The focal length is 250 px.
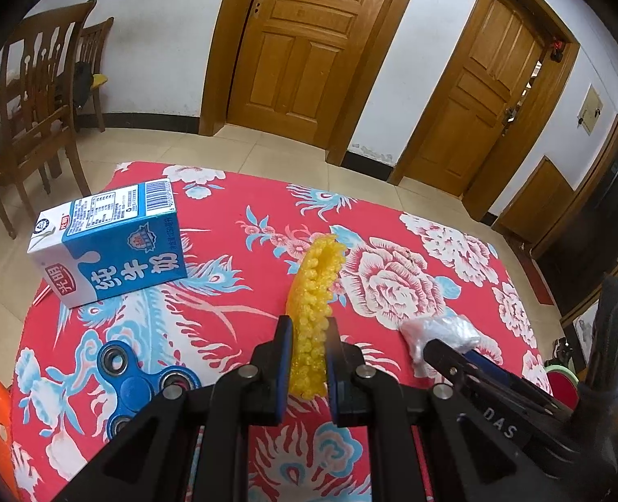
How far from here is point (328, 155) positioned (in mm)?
1560

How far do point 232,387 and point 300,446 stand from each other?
89 mm

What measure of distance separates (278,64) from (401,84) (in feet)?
2.618

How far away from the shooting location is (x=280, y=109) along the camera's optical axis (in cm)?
154.6

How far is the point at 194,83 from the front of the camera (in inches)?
46.56

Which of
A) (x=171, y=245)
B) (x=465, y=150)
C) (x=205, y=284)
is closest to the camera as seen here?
(x=171, y=245)

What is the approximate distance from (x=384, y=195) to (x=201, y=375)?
61.02 inches

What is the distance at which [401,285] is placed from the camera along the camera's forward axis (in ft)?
0.743

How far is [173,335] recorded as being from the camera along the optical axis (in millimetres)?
139

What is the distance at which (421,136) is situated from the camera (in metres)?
1.398

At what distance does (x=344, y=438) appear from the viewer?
123 millimetres

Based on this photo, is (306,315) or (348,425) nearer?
(348,425)

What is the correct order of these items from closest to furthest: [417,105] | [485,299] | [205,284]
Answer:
[205,284], [485,299], [417,105]

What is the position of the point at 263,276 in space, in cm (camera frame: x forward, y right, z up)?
(19.2, -3.5, -2.0)

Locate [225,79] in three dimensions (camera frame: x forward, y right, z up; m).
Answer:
(1.304, -0.549, 1.135)

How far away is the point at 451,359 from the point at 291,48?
1771 mm

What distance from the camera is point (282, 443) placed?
0.113m

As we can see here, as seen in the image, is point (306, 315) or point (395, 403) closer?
point (395, 403)

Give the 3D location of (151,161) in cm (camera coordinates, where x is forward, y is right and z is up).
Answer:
(114.9, -89.4, 51.6)

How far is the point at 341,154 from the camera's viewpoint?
1540mm

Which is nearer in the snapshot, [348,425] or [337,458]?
[348,425]

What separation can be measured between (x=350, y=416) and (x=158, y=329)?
0.440 feet

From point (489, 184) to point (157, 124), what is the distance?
2.619 m
